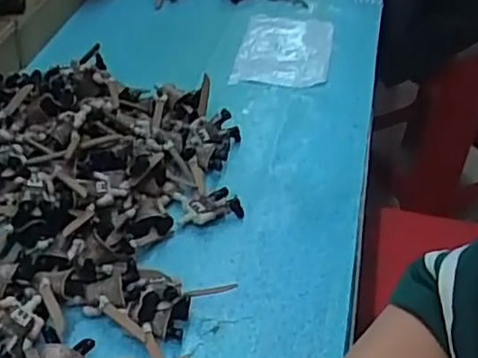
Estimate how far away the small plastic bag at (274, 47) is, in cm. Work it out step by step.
Edge pixels: (236, 53), (331, 53)
Real size: about 12.7 cm
Size in the image = 331 - 236 = 95 px
Focal length: about 650 px
Distance = focal length * real size / size in the image = 650 * 12.7 / 95 = 86.9 cm
